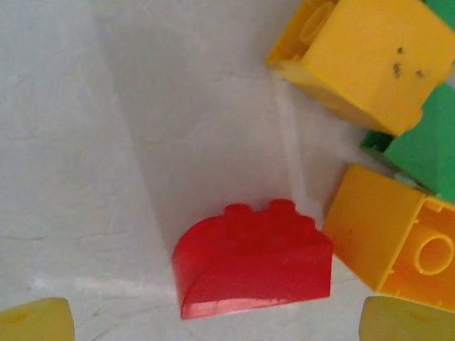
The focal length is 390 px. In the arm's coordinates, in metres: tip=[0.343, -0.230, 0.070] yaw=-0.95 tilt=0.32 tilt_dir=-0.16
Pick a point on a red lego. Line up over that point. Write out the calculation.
Red lego: at (243, 258)
Going straight down, the gripper lands at: (194, 263)
Offset right in the image ≈ 0.014 m
Offset up in the image ≈ 0.004 m
Image right, in the arm's axes = (cos(yaw), sin(yaw)) = (cos(-0.95), sin(-0.95)) = (0.582, -0.813)
Image up, in the arm's axes = (-sin(yaw), cos(yaw)) = (0.813, 0.582)
Move = offset right × image right + offset up × image up = 0.014 × (0.582, -0.813) + 0.004 × (0.813, 0.582) = (0.011, -0.009) m
Target = tip + move = (0.343, -0.230) + (0.011, -0.009) = (0.354, -0.239) m
Distance to move = √(0.011² + (-0.009)²) = 0.014 m
Lined up before moving (within 0.02 m)? 0.014 < 0.02, so yes
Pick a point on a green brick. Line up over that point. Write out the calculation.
Green brick: at (447, 148)
Going straight down, the gripper lands at: (194, 263)
Offset right in the image ≈ 0.090 m
Offset up in the image ≈ 0.033 m
Image right, in the arm's axes = (cos(yaw), sin(yaw)) = (cos(-0.95), sin(-0.95)) = (0.582, -0.813)
Image up, in the arm's axes = (-sin(yaw), cos(yaw)) = (0.813, 0.582)
Move = offset right × image right + offset up × image up = 0.090 × (0.582, -0.813) + 0.033 × (0.813, 0.582) = (0.079, -0.054) m
Target = tip + move = (0.343, -0.230) + (0.079, -0.054) = (0.422, -0.284) m
Distance to move = √(0.079² + (-0.054)²) = 0.096 m
Lined up before moving (within 0.02 m)? 0.096 ≥ 0.02, so no
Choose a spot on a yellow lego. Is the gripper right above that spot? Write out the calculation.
Yellow lego: at (361, 45)
Going straight down, the gripper lands at: (194, 263)
Offset right in the image ≈ 0.042 m
Offset up in the image ≈ 0.064 m
Image right, in the arm's axes = (cos(yaw), sin(yaw)) = (cos(-0.95), sin(-0.95)) = (0.582, -0.813)
Image up, in the arm's axes = (-sin(yaw), cos(yaw)) = (0.813, 0.582)
Move = offset right × image right + offset up × image up = 0.042 × (0.582, -0.813) + 0.064 × (0.813, 0.582) = (0.076, 0.003) m
Target = tip + move = (0.343, -0.230) + (0.076, 0.003) = (0.419, -0.227) m
Distance to move = √(0.076² + 0.003²) = 0.076 m
Lined up (within 0.02 m)? 0.076 ≥ 0.02, so no
